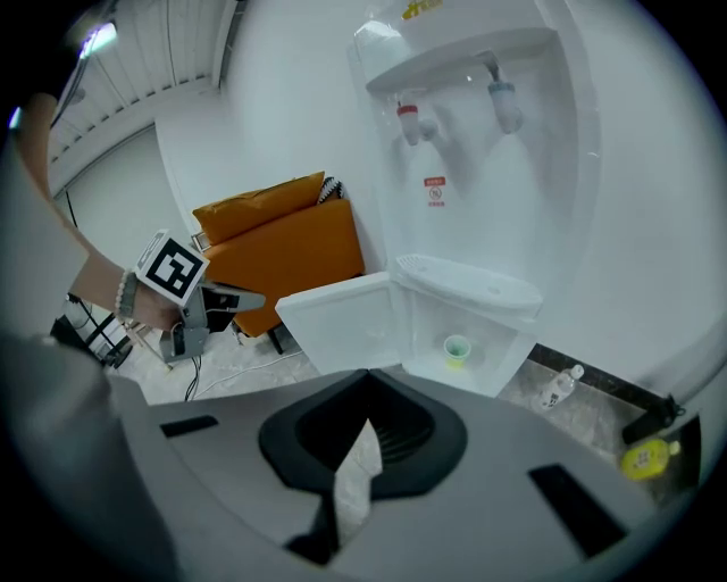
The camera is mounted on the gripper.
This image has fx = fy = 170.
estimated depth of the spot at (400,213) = 279 millimetres
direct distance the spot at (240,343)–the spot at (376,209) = 876 millimetres
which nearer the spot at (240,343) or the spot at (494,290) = The spot at (494,290)
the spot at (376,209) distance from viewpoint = 672 millimetres
